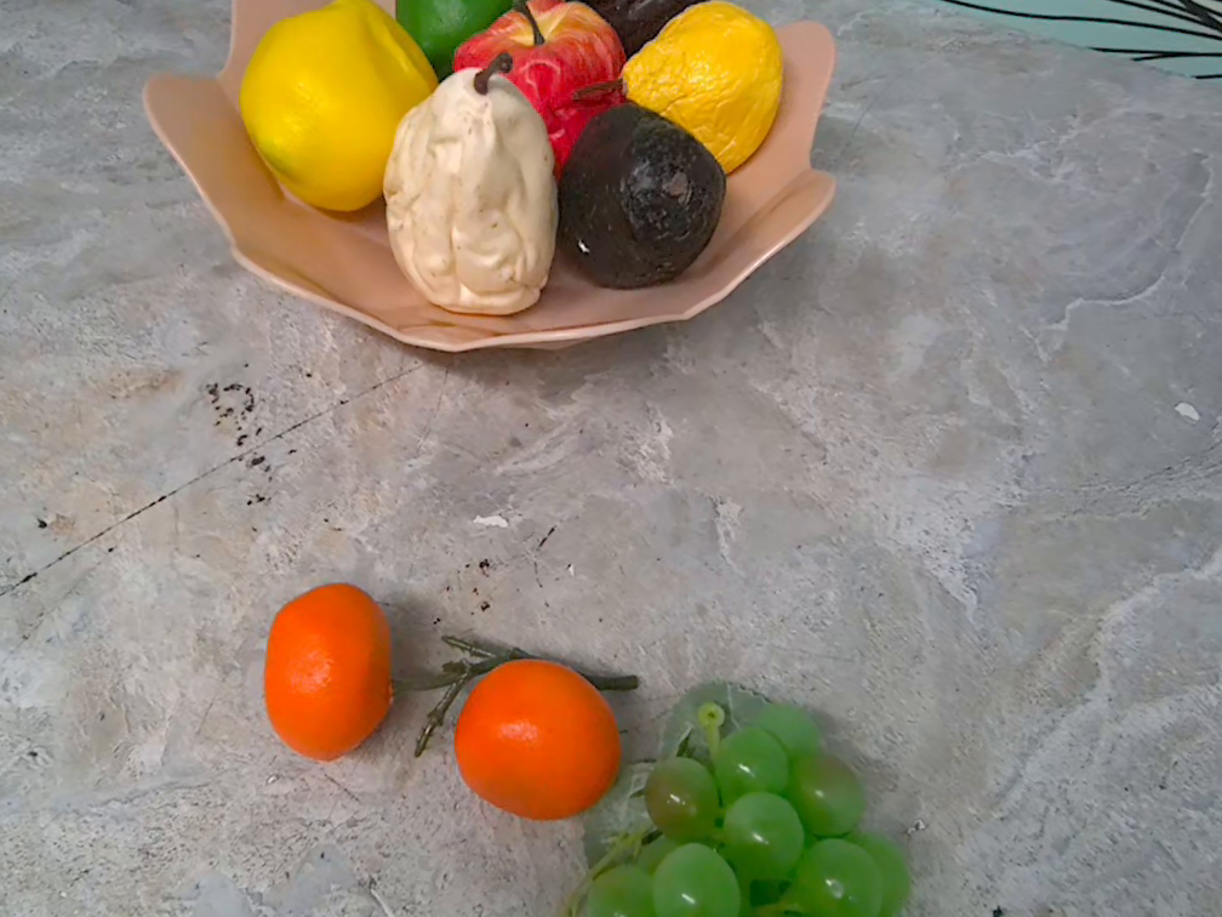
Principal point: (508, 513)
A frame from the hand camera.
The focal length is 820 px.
**Give the position of the lemon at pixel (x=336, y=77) in the camera frame (x right, y up, z forward), in centimeters.**
(-7.4, 14.3, 28.3)

